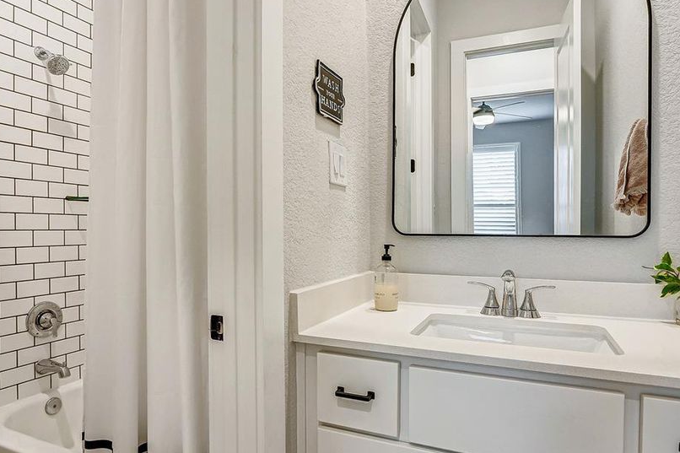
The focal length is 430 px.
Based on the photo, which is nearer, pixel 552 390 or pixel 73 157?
pixel 552 390

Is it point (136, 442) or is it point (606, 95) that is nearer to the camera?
point (136, 442)

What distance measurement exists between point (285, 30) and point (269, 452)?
3.24 feet

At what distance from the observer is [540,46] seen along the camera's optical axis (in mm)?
1410

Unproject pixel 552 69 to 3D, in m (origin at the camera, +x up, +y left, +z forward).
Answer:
(0.51, -0.68, 1.40)

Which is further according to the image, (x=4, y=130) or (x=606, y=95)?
(x=4, y=130)

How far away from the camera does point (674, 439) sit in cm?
80

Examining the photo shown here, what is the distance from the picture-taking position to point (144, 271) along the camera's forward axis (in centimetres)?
105

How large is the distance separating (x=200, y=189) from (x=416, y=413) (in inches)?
28.8

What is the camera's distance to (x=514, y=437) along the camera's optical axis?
0.90 metres

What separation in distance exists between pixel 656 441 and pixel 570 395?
158mm

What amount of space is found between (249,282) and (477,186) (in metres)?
0.91

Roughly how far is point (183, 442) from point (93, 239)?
21.5 inches

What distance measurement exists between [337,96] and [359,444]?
0.98 meters

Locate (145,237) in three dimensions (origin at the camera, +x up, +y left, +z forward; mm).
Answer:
(-28, 482, 1043)

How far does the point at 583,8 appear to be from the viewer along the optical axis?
1369 mm

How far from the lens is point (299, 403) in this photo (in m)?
1.08

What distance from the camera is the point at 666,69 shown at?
128cm

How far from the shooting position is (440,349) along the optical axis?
0.95 m

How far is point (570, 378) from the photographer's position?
2.89ft

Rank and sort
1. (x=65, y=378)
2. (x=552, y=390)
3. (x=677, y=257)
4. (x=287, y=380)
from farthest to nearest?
1. (x=65, y=378)
2. (x=677, y=257)
3. (x=287, y=380)
4. (x=552, y=390)

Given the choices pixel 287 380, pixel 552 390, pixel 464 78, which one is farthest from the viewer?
pixel 464 78

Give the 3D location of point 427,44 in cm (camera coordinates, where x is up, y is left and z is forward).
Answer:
(66, -32, 156)
